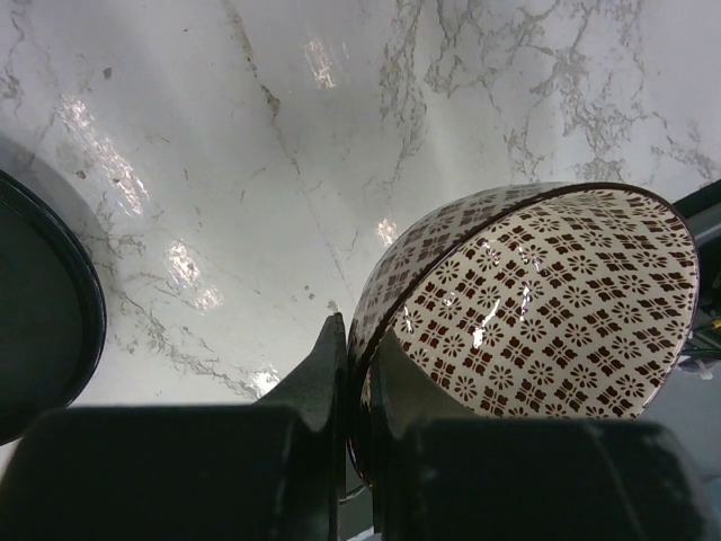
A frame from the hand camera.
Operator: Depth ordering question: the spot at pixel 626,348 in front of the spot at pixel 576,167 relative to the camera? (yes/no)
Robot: yes
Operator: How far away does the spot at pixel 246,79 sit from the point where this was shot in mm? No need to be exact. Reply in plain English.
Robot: From the lens, the spot at pixel 246,79 is about 184 mm away.
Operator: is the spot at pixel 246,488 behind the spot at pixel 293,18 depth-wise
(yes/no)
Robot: no
